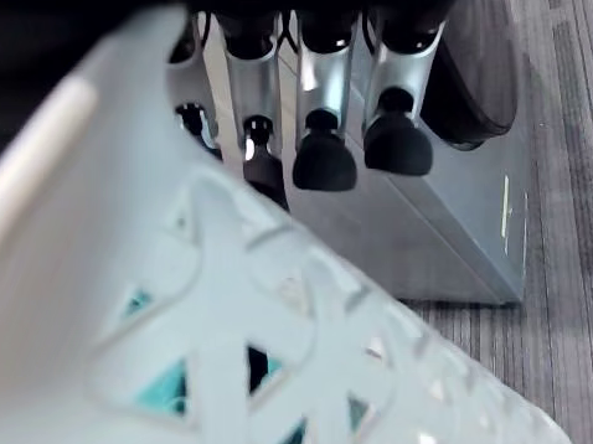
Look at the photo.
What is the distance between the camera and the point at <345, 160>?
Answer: 12.5 centimetres.
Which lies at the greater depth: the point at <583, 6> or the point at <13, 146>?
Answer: The point at <583, 6>.
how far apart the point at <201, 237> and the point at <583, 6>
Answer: 85.3 centimetres.
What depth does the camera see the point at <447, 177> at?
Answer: 36.8 centimetres.
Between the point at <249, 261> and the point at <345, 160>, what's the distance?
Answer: 5.7 centimetres.
